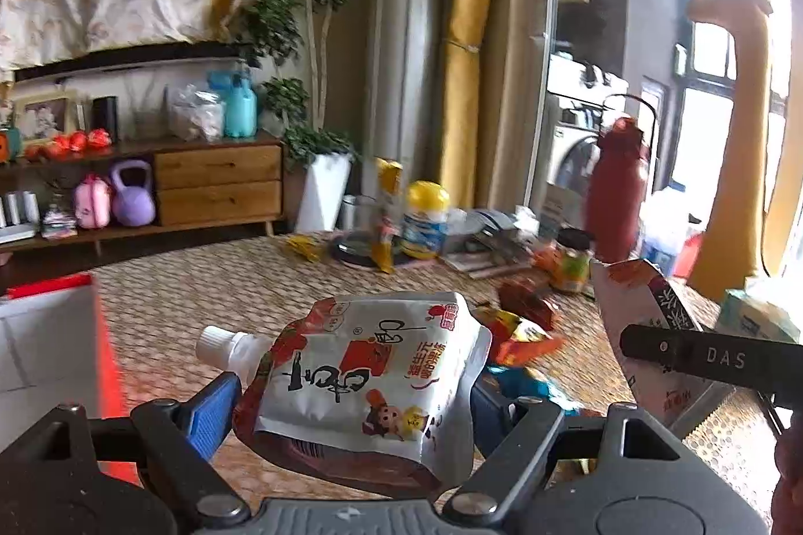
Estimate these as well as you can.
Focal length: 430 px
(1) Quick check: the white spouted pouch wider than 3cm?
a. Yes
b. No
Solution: a
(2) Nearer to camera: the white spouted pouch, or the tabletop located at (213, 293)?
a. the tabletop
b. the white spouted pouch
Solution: b
